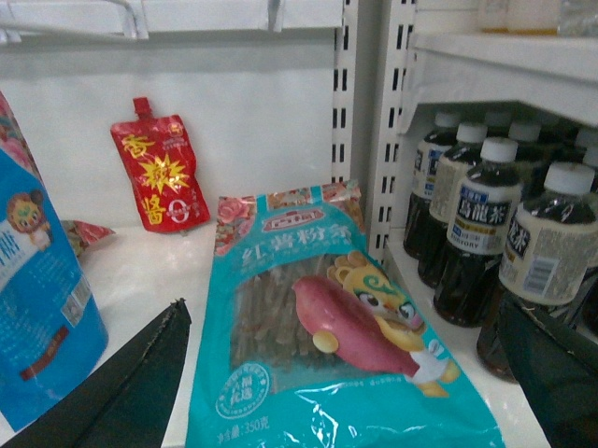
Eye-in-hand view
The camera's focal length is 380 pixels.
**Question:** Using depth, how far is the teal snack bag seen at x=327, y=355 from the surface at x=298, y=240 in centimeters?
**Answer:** 15.8

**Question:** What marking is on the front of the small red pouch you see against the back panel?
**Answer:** It has a yellow starburst shape and yellow Chinese characters.

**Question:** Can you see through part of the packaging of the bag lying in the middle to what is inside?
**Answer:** Yes, you can.

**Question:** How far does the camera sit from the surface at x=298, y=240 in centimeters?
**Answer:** 40.9

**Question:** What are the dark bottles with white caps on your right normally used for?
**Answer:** They are used to hold a drink and keep it sealed until someone drinks it.

